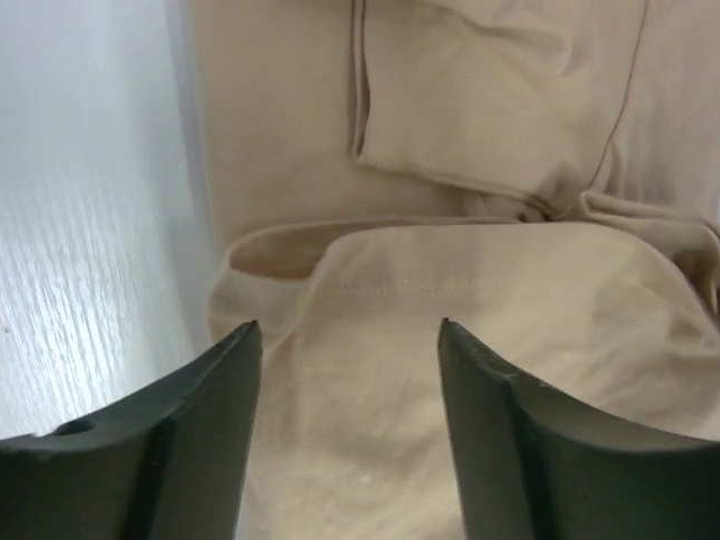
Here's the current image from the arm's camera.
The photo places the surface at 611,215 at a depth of 21 cm.
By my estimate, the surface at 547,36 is 19 cm from the camera.
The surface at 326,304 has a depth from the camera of 17 cm.
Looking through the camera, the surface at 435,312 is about 18 cm away.
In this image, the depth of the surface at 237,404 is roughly 11 cm.
